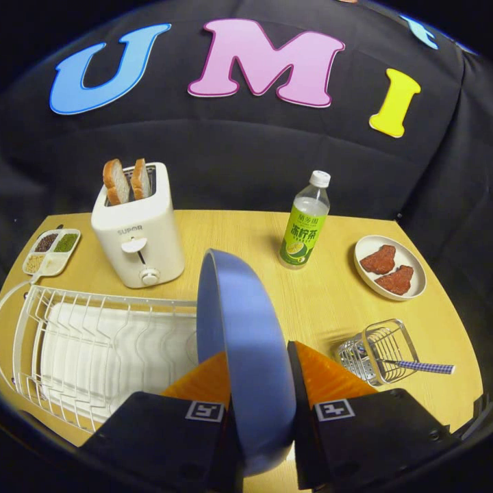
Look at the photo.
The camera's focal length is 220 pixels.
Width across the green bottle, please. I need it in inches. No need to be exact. approximately 2 inches
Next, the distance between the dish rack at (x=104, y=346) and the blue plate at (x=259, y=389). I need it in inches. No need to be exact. approximately 12 inches
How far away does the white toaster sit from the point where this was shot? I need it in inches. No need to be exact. approximately 10 inches
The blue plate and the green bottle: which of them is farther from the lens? the green bottle
